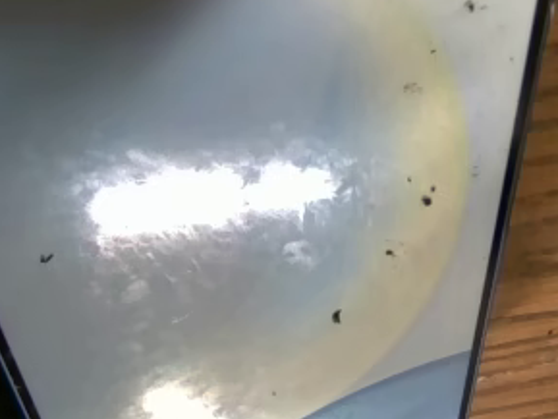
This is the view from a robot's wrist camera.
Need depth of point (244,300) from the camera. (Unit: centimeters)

About 8.9cm.

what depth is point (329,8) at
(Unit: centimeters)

The camera is 6.6cm from point (329,8).

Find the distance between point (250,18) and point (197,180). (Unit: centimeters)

2.1cm or so.

